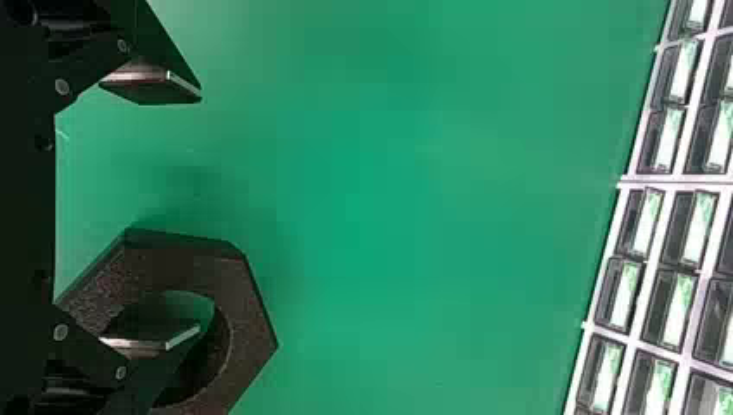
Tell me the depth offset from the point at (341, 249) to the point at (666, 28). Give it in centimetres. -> Just about 17.6 cm.
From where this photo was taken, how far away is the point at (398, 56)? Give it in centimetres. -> I'd say 26.2 cm.
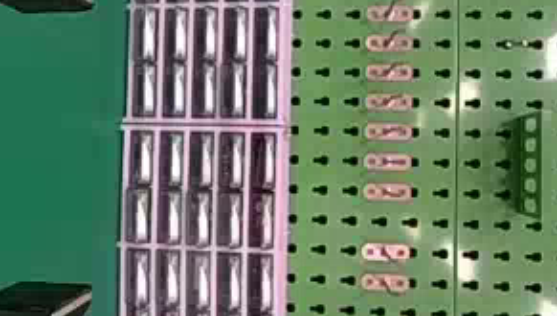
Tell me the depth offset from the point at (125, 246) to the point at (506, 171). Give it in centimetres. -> Just about 9.7 cm.
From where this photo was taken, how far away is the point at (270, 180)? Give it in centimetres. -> I'd say 54.3 cm.
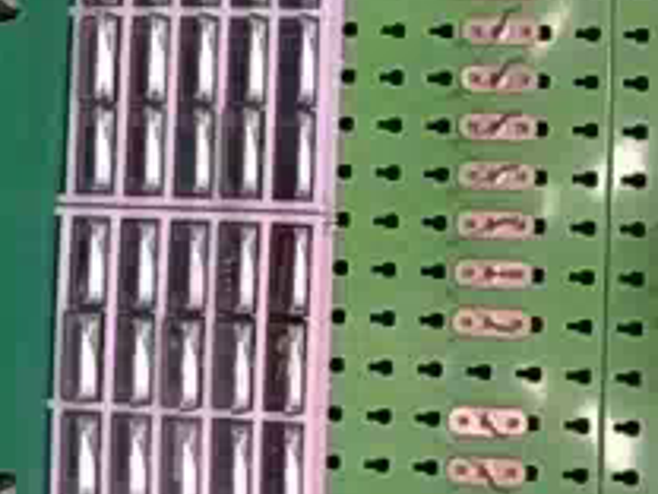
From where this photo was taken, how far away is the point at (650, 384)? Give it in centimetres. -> I'd say 67.9 cm.
